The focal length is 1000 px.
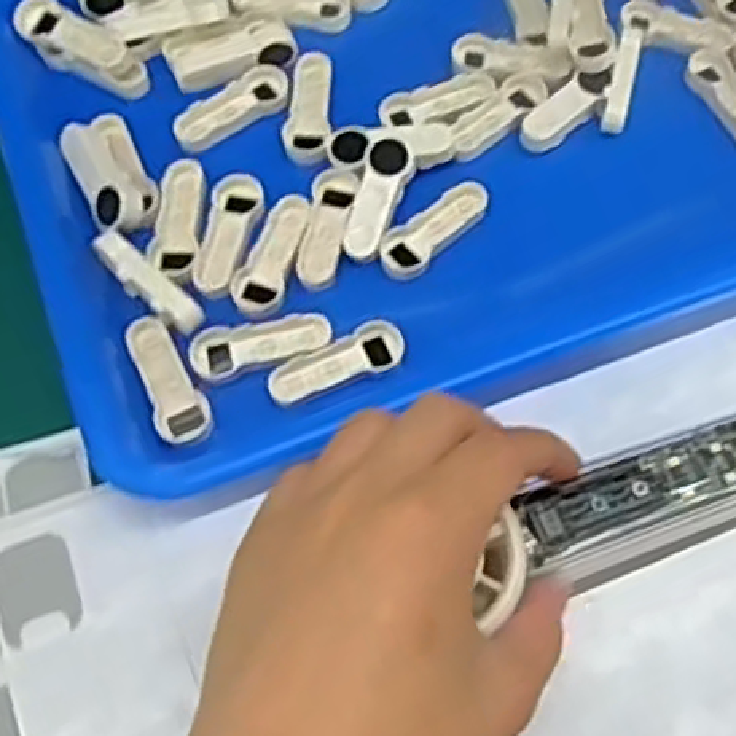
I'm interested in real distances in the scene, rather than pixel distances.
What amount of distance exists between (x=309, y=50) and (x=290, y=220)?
85mm

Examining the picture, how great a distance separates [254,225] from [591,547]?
0.18m

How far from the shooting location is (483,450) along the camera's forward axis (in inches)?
10.64

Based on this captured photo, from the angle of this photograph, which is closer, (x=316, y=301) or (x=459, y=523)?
(x=459, y=523)

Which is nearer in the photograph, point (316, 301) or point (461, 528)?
point (461, 528)

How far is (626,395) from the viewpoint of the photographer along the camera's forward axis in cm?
37.8

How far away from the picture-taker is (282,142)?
40.9 centimetres

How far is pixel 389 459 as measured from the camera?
0.27 meters

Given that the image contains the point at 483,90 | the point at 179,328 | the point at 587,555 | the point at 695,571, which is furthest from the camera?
the point at 483,90

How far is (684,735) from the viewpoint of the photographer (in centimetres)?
31.8

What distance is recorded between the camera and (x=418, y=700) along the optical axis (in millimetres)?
236

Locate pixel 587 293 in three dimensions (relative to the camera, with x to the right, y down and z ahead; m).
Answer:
(0.090, -0.030, 0.400)

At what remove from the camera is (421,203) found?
39.5 centimetres

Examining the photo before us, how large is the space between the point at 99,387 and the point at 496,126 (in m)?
0.19

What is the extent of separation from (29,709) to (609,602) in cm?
18.9

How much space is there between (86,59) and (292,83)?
83mm

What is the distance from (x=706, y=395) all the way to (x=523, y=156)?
124 millimetres

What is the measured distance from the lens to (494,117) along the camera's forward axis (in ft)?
1.35

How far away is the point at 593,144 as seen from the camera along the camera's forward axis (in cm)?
40.9

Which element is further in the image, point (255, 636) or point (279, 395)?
point (279, 395)

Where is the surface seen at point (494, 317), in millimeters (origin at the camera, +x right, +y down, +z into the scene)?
(50, -20, 391)

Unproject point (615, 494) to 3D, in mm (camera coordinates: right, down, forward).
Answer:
(79, 40, 312)

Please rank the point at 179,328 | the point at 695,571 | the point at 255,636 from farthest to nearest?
the point at 179,328
the point at 695,571
the point at 255,636
